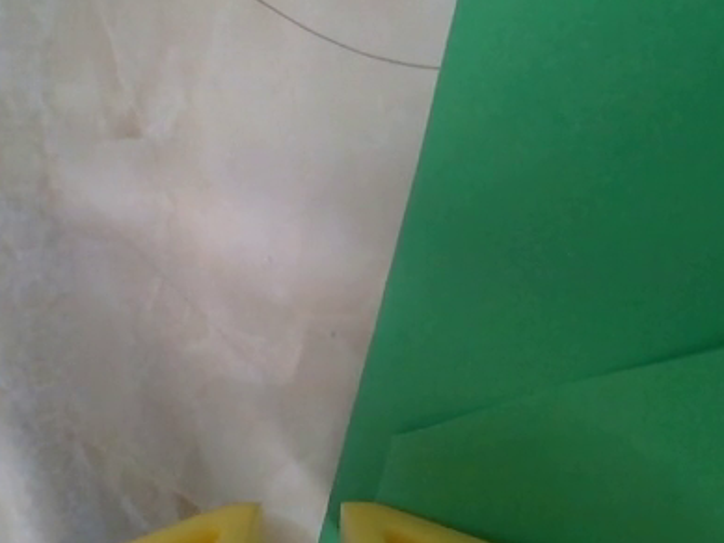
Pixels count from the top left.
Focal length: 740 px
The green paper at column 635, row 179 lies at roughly 61 mm from the camera.
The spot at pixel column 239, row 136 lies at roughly 99 mm from the camera.
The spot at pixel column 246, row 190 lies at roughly 100 mm from the camera.
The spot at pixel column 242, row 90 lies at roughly 96 mm from the camera.
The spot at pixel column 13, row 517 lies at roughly 201 mm from the camera.
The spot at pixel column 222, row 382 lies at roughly 114 mm from the camera.
